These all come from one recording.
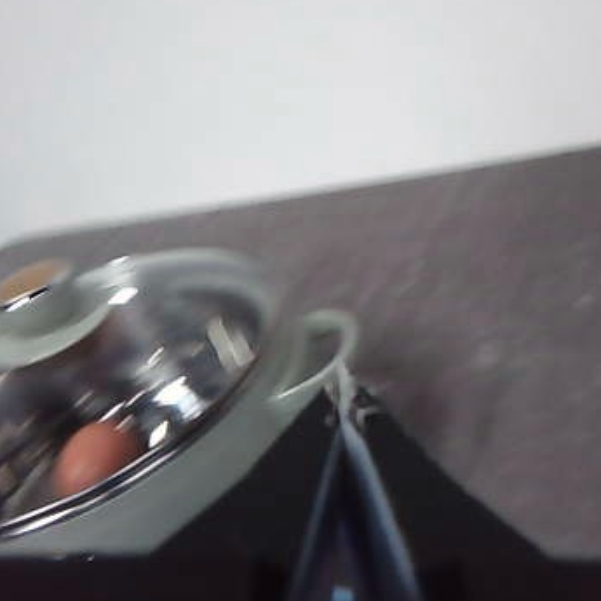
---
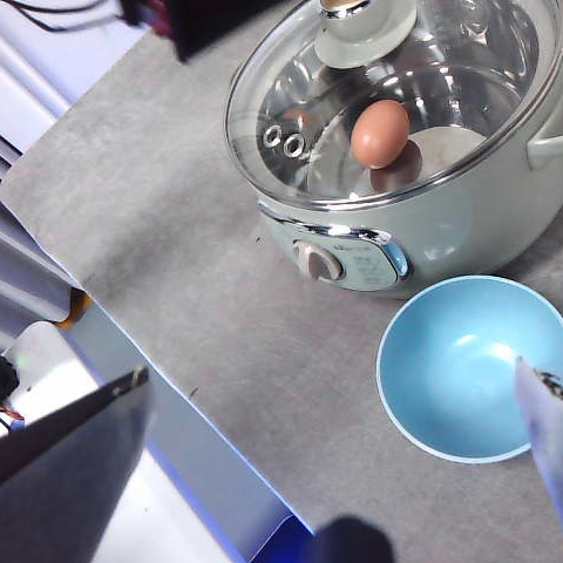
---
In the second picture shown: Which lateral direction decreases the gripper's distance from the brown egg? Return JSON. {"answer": "right"}
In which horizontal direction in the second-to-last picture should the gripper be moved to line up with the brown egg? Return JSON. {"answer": "left"}
